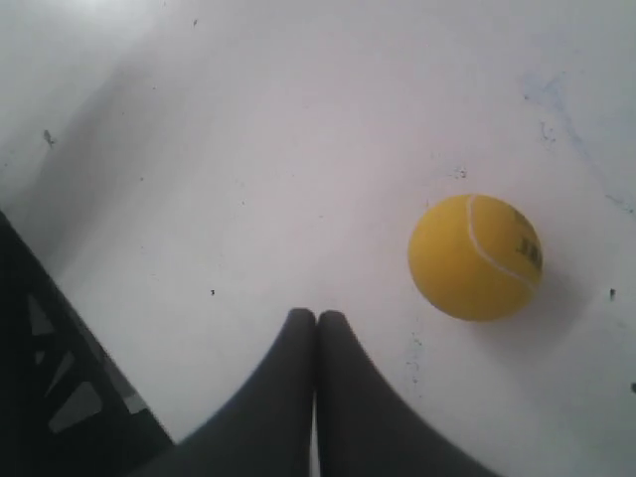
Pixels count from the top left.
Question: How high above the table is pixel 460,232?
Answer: 6.0 cm

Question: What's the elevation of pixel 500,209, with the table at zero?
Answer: 5.2 cm

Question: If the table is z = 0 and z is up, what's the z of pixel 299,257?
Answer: 0.0 cm

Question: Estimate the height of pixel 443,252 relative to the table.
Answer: 5.9 cm

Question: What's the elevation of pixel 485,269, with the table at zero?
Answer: 5.9 cm

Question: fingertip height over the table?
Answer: 15.4 cm

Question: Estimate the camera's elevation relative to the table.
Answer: 27.2 cm

